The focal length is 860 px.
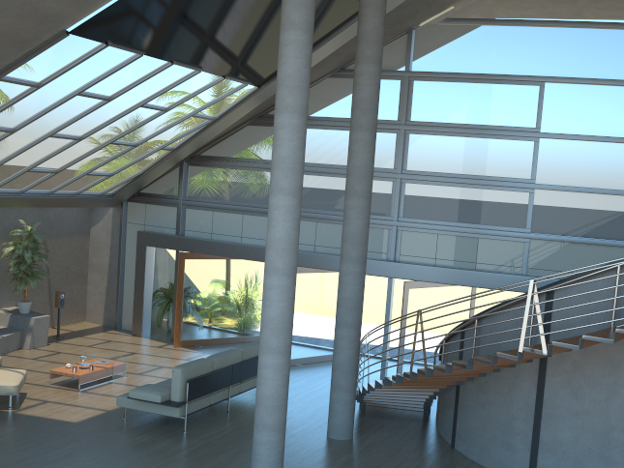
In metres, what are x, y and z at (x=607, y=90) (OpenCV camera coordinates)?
(5.07, -2.47, 14.52)

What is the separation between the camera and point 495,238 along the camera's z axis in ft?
49.9

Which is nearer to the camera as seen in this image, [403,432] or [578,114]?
[403,432]

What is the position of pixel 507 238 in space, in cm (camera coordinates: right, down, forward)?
(349, 8, 1513)

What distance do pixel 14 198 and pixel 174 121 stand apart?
3308mm

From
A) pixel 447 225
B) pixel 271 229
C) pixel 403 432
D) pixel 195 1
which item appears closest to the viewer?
pixel 271 229

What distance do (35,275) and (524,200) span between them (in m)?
9.51

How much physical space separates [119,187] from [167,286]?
12.2ft

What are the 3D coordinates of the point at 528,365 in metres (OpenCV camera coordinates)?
(2.74, 1.66, 10.63)

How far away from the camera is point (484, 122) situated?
15.2 m

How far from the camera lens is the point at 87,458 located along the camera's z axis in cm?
1080

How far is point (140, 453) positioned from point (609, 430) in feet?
19.3

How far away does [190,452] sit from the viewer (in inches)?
444

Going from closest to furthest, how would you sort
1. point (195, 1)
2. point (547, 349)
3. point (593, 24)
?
point (547, 349) → point (195, 1) → point (593, 24)

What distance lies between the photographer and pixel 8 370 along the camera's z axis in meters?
13.3

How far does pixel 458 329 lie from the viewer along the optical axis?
470 inches

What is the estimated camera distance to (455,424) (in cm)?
1205

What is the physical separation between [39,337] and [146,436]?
239 inches

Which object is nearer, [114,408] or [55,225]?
[114,408]

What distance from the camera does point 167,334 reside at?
19.3 meters

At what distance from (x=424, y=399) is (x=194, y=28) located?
21.1ft

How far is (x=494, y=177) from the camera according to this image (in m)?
15.2

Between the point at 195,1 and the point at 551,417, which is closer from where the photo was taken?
the point at 551,417
